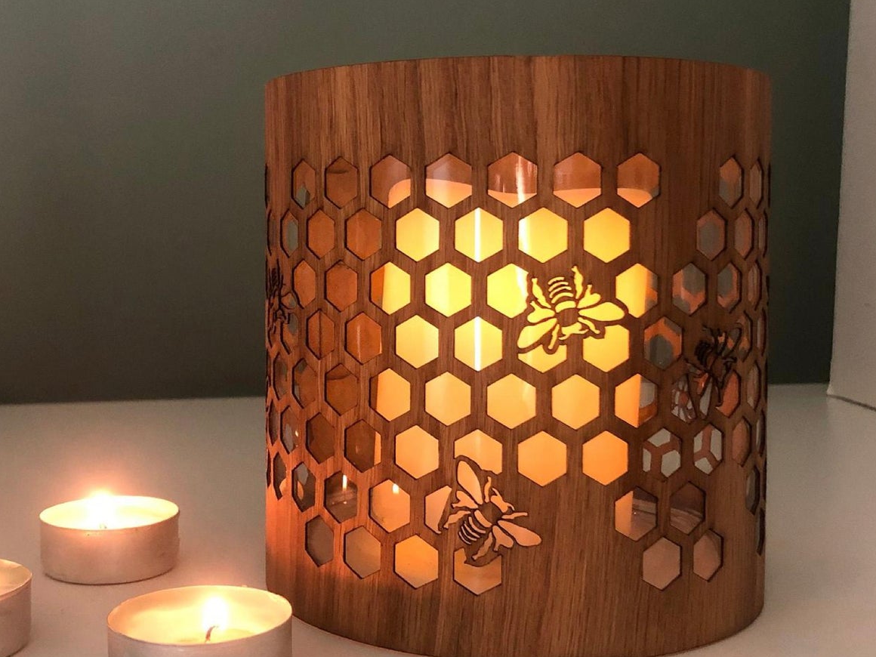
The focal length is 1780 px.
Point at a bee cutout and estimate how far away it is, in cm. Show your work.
Position in the image: (566, 313)
Edge pixels: (519, 333), (619, 303)
Size in pixels = √((619 − 519)² + (333 − 303)²) = 104 px
Actual size ≈ 2.4 cm
Distance from the camera = focal length × actual size ÷ size in pixels = 1780 × 2.4 ÷ 104 = 41.1 cm
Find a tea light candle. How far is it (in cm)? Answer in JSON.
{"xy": [200, 649], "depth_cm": 37.3}
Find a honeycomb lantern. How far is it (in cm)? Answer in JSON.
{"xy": [519, 353], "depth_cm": 40.2}
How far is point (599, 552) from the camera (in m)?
0.401
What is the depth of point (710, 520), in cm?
41.4
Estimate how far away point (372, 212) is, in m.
0.409
